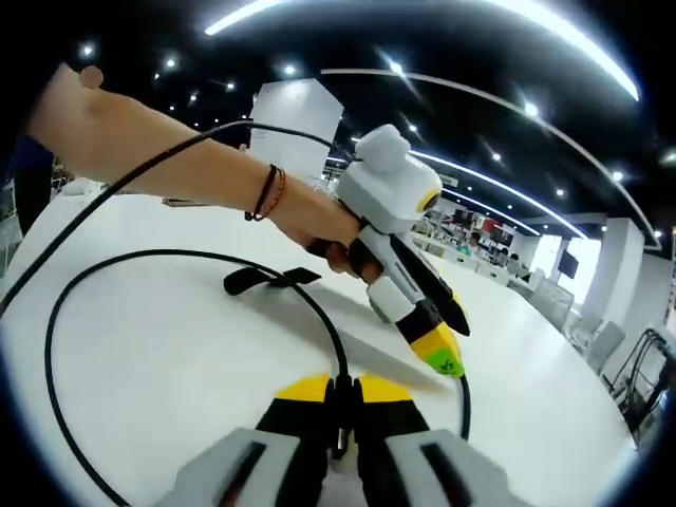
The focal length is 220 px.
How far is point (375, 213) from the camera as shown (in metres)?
0.159

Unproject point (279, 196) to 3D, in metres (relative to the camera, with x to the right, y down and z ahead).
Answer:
(-0.050, -0.060, 0.173)

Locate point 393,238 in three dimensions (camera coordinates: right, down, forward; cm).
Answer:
(4.5, -2.6, 18.3)

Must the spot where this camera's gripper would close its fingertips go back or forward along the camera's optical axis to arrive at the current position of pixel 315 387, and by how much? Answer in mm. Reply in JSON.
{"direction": "back", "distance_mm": 36}

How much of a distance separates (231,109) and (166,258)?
17.607ft

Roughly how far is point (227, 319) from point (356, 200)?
13.3 cm

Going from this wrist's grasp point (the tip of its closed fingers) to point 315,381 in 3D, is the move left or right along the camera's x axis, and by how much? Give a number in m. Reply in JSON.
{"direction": "left", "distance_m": 0.023}

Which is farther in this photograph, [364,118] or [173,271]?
[364,118]

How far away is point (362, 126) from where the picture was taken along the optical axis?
3.892 m

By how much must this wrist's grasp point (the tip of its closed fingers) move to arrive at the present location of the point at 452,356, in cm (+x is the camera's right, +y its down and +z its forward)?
(6.6, 0.5, 0.3)

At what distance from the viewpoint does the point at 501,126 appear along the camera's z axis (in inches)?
81.57

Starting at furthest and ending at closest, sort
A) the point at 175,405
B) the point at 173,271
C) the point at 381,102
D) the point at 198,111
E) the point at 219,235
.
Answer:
the point at 198,111 → the point at 381,102 → the point at 219,235 → the point at 173,271 → the point at 175,405

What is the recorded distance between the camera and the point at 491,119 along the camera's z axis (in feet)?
6.766

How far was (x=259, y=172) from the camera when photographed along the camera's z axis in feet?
0.543

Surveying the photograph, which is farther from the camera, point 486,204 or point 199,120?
point 486,204

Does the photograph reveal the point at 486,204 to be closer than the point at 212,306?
No

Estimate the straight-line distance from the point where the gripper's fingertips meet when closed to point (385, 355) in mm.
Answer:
47

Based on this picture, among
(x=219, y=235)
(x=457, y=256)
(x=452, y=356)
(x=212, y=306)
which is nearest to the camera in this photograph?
(x=452, y=356)

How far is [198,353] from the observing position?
4.18 inches

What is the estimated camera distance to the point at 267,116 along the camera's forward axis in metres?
2.502

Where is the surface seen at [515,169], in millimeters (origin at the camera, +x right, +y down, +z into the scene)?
(3385, -1923, 2963)

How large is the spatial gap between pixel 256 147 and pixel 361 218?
320.9cm

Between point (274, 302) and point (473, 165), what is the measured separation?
515.9 centimetres

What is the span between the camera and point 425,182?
149 mm

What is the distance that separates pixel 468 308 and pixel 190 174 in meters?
0.429

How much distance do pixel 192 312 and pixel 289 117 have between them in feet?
10.088

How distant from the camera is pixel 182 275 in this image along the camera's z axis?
178 millimetres
